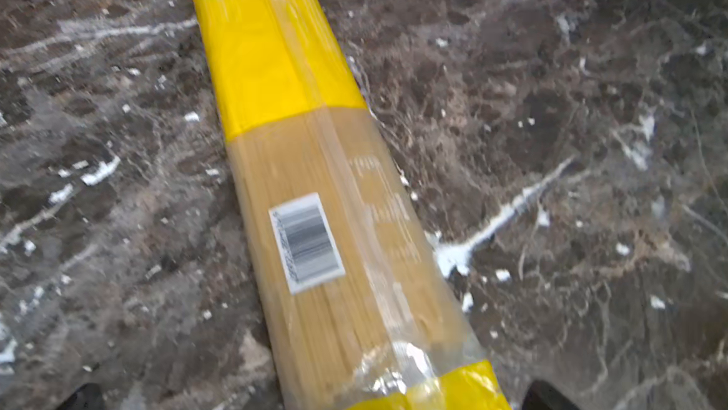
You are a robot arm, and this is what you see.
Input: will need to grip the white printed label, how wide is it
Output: 25 mm
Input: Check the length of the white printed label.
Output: 37 mm
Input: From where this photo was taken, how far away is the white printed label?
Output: 182 mm
